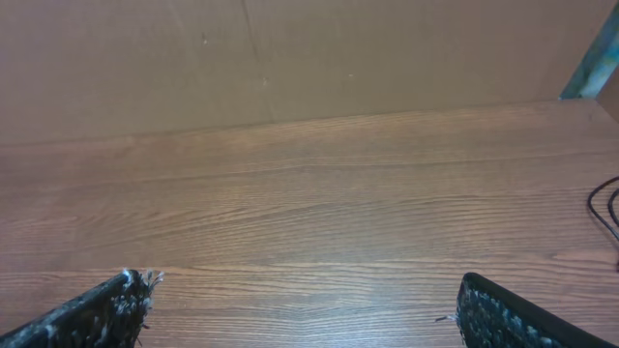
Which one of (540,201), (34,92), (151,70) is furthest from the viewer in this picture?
(34,92)

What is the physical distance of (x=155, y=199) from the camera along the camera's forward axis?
2.185 feet

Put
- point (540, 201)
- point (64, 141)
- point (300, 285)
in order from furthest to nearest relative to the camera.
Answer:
1. point (64, 141)
2. point (540, 201)
3. point (300, 285)

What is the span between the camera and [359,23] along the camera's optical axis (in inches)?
23.68

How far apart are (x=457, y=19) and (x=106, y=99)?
0.791 metres

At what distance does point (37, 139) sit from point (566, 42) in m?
1.287

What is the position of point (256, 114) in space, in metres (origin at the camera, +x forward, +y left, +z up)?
(0.770, 0.122, 0.142)

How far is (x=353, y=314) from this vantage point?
463 mm

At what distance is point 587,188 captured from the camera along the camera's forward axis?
1.802 feet

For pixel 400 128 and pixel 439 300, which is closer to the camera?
pixel 439 300

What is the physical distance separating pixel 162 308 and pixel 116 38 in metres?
0.536

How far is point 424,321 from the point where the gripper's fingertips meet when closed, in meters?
0.427

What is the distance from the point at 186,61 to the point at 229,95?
0.116 metres

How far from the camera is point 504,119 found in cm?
68.8

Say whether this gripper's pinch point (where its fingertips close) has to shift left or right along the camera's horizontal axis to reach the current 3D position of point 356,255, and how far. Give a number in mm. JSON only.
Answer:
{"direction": "right", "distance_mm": 83}

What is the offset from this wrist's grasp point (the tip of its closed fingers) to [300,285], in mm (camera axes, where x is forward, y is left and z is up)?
(408, 10, -147)

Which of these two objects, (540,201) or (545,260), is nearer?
(545,260)

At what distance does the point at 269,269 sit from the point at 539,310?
491mm

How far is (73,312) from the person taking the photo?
6.6cm

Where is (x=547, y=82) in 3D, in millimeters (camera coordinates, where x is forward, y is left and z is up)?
(683, -530, 198)

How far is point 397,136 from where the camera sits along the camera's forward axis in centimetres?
69.5

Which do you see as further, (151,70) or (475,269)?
(151,70)

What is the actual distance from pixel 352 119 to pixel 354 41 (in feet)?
0.613

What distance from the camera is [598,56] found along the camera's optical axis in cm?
64.1

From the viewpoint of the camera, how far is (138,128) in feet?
2.664

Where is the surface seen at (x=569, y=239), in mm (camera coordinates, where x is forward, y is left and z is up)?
(494, -418, -106)

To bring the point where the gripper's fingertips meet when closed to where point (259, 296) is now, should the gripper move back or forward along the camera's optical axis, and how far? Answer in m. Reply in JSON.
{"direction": "forward", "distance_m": 0.405}
